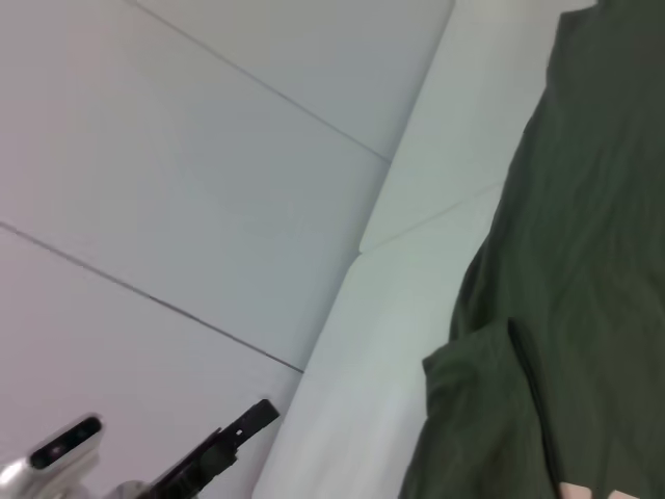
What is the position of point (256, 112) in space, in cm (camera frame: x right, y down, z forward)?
(-13.3, -22.7, 102.4)

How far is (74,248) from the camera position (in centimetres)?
87.2

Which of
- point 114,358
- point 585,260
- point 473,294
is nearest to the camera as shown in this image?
point 585,260

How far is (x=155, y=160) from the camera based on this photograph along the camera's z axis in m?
0.942

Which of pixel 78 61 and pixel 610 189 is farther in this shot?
pixel 78 61

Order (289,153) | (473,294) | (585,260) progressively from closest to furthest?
(585,260), (473,294), (289,153)

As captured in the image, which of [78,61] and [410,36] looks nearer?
[78,61]

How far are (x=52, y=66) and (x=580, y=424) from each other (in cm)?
84.4

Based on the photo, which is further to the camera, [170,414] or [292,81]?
[292,81]

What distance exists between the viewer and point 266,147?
3.345 feet

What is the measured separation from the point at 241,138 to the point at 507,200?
52.9 cm

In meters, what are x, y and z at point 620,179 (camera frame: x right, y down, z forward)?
(0.207, -0.054, 0.465)

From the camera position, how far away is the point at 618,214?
1.469 ft

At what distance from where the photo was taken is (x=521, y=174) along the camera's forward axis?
1.982 feet

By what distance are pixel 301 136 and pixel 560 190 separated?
592mm

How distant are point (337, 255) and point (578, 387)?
0.655 meters

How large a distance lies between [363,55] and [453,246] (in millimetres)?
572

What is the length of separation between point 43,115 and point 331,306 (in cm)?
50.2

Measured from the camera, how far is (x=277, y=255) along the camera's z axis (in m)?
0.989

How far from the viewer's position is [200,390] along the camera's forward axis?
0.902 metres

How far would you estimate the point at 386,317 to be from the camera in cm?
75.6

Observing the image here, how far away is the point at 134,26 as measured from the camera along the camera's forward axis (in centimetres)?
96.4

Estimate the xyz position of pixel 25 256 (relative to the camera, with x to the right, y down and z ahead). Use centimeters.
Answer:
(-41.5, 0.5, 84.5)
